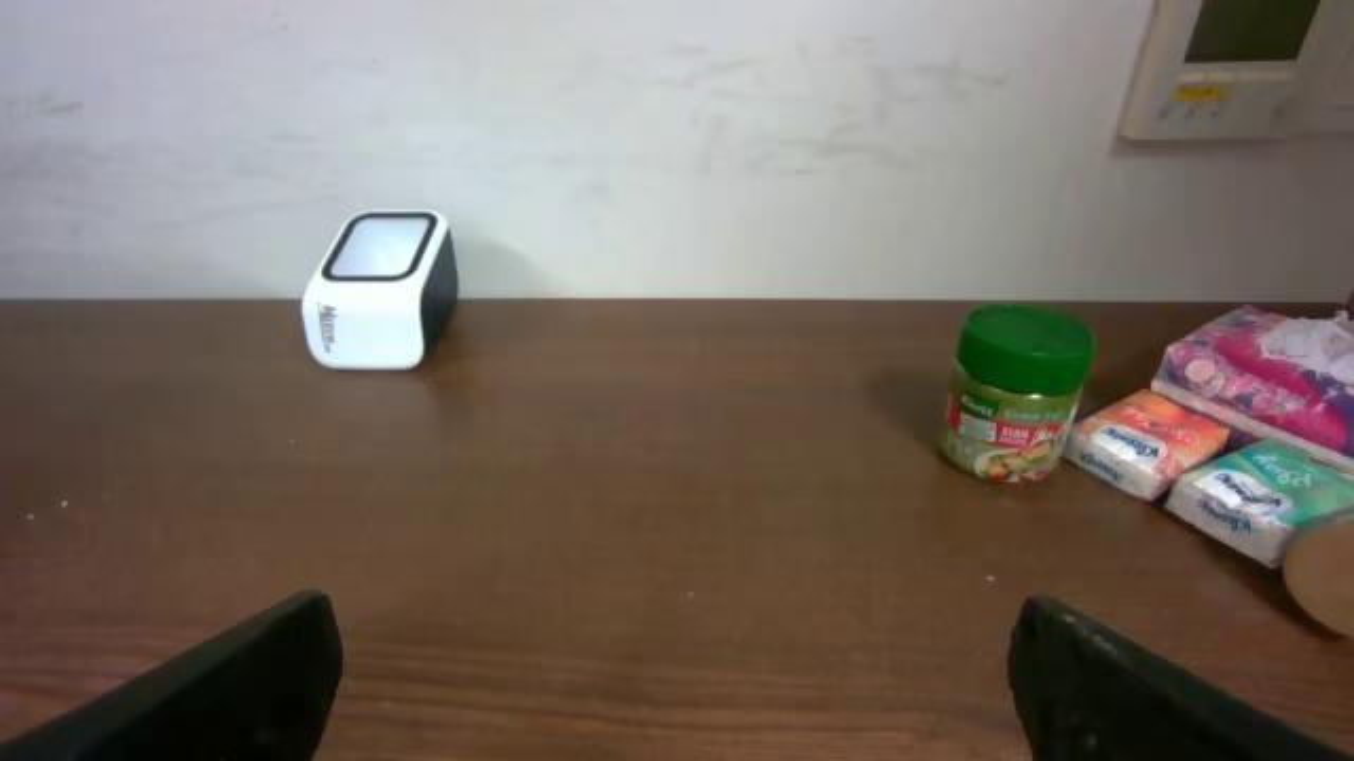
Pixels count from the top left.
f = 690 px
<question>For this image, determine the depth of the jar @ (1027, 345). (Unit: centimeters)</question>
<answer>Roughly 35.3 cm from the viewpoint.</answer>
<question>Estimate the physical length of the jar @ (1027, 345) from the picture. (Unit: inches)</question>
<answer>Roughly 3.9 in.</answer>
